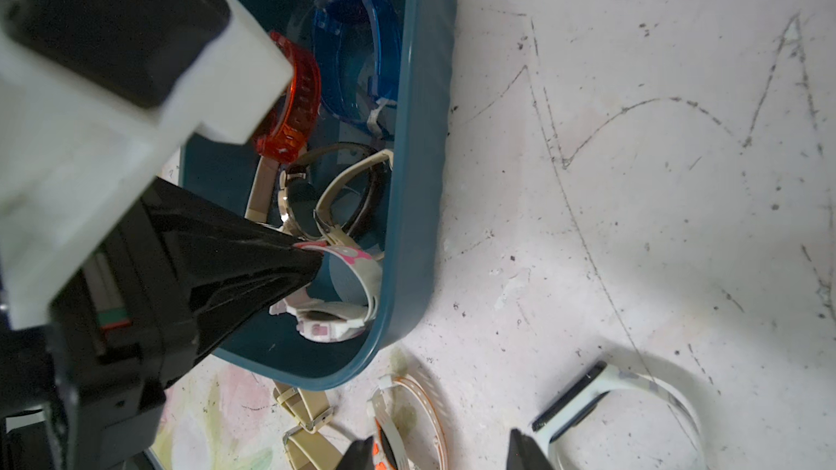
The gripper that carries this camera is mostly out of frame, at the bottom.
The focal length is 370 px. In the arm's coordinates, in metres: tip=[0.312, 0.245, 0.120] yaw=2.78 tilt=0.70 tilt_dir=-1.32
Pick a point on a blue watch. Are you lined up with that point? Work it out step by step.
Blue watch: at (352, 3)
Where the gripper would land, going straight down: (529, 373)
Gap right in the picture ≈ -0.093 m
Gap up in the picture ≈ 0.197 m
Picture right, in the arm's axes = (cos(yaw), sin(yaw)) = (cos(2.78), sin(2.78)) = (-0.935, 0.354)
Picture up, in the arm's axes = (-sin(yaw), cos(yaw)) = (-0.354, -0.935)
Move = gap right * picture right + gap up * picture up = -0.093 * (-0.935, 0.354) + 0.197 * (-0.354, -0.935) = (0.017, -0.217) m
New position = tip + move = (0.312, 0.245) + (0.017, -0.217) = (0.329, 0.028) m
Length of the move = sqrt(0.017^2 + (-0.217)^2) = 0.218 m
Lined up (within 0.02 m)? 0.218 >= 0.02, so no
